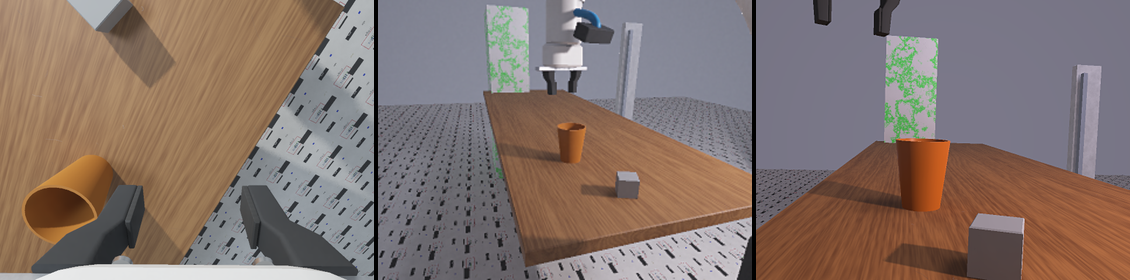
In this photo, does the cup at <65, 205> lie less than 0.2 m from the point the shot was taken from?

No

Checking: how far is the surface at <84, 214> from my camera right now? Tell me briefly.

Estimated at 0.298 m.

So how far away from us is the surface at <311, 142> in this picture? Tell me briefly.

Roughly 1.028 m from the viewpoint.

